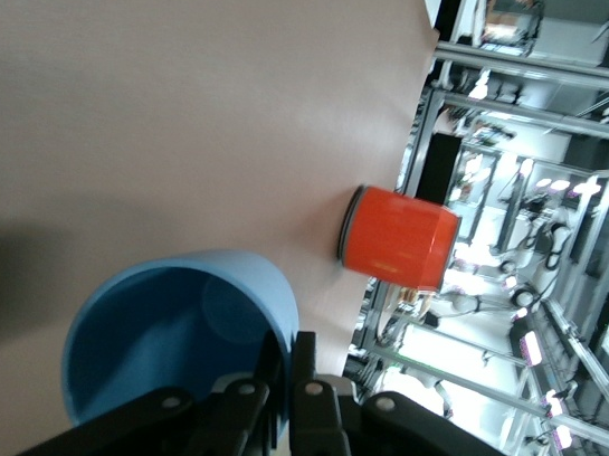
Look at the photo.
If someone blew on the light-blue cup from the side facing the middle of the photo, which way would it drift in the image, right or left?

left

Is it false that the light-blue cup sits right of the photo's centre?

yes

